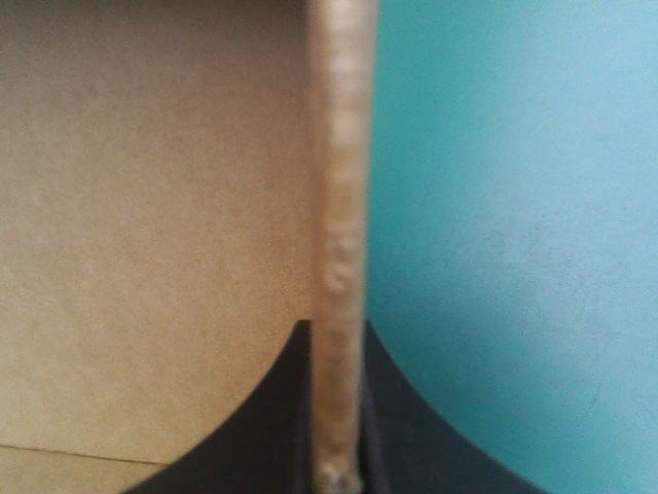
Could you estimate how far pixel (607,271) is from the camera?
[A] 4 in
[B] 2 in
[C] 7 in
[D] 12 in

D

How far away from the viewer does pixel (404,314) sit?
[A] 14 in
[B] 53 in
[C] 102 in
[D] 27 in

A

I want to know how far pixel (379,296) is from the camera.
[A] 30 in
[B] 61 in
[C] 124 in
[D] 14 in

D

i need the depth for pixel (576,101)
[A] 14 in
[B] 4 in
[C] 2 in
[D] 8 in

A

